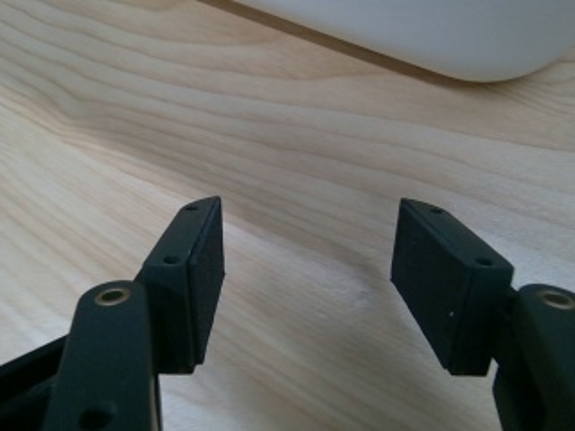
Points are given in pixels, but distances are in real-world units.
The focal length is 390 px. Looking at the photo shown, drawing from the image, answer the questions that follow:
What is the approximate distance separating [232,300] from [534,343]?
8.2 centimetres

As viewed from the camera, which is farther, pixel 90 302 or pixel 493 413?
pixel 493 413

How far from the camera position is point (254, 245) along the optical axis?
0.127m

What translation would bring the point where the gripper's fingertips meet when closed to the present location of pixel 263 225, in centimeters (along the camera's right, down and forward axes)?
(-1.4, -0.3, 1.7)

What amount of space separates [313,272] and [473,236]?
52 mm

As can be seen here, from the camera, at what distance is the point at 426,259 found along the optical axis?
86mm

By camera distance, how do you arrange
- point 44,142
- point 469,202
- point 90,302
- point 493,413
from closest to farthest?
point 90,302 < point 493,413 < point 469,202 < point 44,142

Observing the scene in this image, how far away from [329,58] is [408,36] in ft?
0.112

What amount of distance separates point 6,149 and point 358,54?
0.470 feet

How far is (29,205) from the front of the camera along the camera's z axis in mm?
140

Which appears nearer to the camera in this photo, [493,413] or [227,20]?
[493,413]

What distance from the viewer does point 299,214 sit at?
0.130 metres

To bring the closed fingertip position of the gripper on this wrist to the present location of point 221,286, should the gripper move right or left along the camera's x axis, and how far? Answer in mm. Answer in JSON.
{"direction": "left", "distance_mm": 27}

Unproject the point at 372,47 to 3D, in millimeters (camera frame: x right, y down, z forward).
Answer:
(30, -60, 140)

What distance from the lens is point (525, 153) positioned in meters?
0.131

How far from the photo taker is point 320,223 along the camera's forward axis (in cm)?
12.8

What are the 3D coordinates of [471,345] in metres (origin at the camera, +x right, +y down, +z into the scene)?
(0.036, 0.026, 0.077)

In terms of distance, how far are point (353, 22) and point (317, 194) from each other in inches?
2.42

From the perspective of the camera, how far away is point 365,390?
10.9 cm

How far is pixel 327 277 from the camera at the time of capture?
12.2 centimetres

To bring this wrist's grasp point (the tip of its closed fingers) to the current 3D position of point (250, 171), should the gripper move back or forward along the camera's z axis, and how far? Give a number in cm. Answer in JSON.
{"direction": "forward", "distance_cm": 2.5}

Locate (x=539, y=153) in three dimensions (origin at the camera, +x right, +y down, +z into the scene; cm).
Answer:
(8.4, -2.1, 13.1)

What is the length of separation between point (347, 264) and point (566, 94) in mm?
99

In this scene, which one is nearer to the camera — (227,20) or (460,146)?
(460,146)

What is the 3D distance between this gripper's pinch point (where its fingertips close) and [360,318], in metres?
0.029

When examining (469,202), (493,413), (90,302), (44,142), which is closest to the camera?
(90,302)

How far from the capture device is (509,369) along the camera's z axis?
0.232 ft
